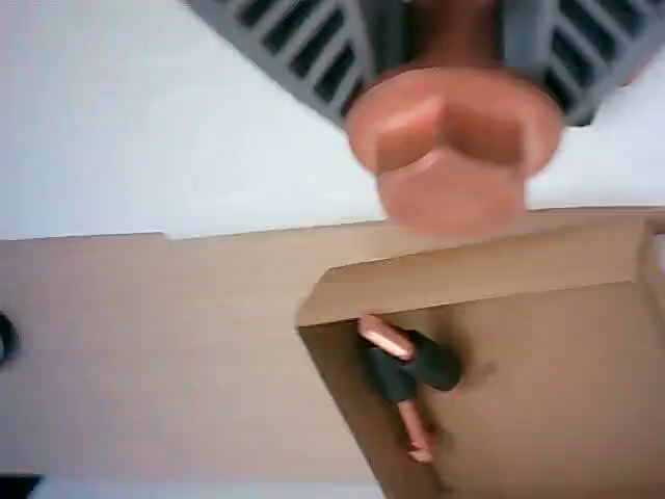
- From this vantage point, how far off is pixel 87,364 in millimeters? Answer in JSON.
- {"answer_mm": 382}
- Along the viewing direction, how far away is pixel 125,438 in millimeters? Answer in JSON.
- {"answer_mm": 394}
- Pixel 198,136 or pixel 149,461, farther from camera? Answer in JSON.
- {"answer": "pixel 149,461"}
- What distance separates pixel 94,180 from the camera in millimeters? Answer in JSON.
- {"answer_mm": 353}
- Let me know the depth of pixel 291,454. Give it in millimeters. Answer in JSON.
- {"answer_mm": 361}
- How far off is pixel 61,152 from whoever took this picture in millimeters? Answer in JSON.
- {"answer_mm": 354}
